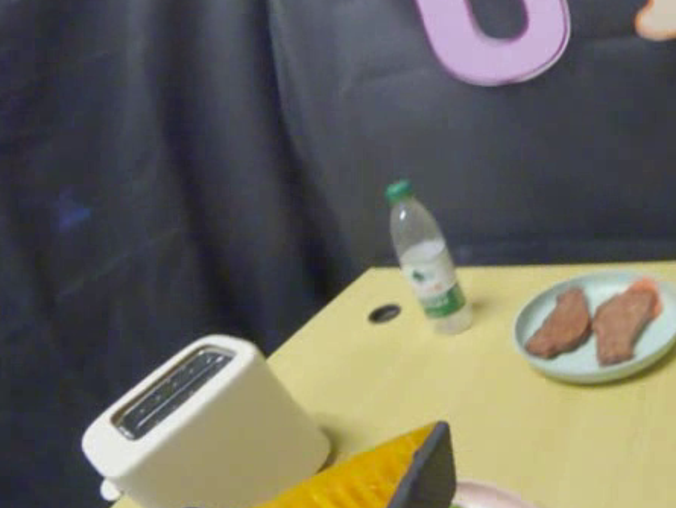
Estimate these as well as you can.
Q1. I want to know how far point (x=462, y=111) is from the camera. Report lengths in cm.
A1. I'd estimate 72.5 centimeters.

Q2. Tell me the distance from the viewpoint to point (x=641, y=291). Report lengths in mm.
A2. Maybe 511 millimeters.

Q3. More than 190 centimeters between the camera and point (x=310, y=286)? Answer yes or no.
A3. no

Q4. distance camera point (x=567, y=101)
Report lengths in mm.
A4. Somewhere near 593 millimeters.

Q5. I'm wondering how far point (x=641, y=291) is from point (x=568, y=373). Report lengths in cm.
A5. About 16.9 centimeters apart.

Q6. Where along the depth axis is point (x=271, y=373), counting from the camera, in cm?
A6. Somewhere near 47.3 centimeters.

